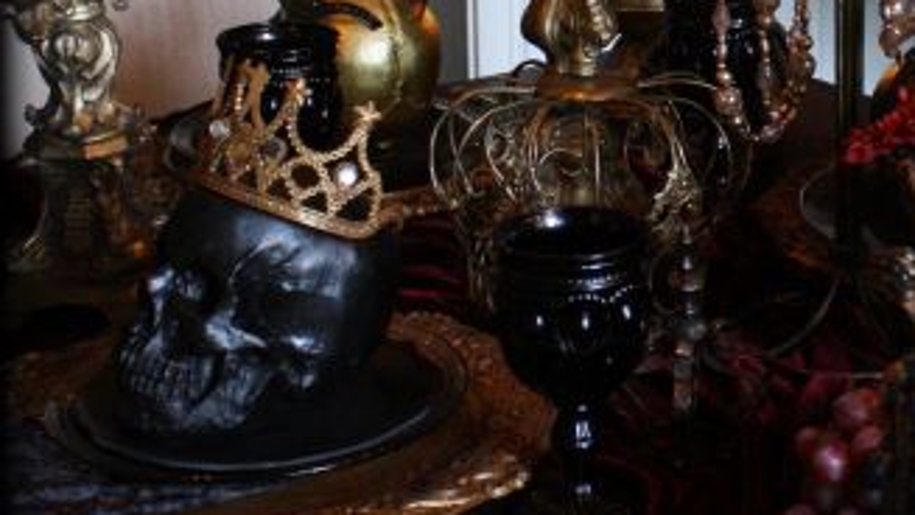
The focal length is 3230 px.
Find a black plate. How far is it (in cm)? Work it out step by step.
Position in the image: (272, 426)
Endpoints: (60, 440), (457, 396)
Size in the image = sqrt((457 - 60)**2 + (440 - 396)**2) = 399 px
Actual size ~ 22.0 cm
Depth = focal length * actual size / size in the image = 3230 * 22.0 / 399 = 178.1 cm
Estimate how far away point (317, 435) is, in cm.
176.7
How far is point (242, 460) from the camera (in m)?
1.732
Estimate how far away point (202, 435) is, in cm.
175.5
